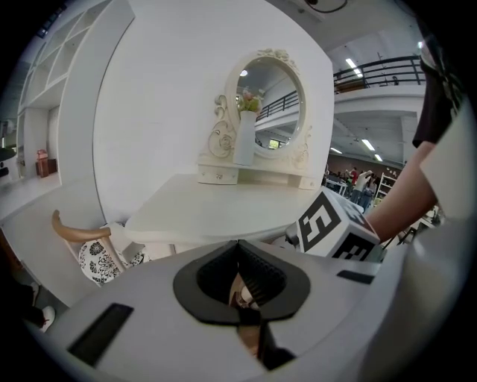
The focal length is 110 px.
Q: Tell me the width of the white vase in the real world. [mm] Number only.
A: 80
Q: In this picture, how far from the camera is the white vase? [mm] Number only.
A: 470
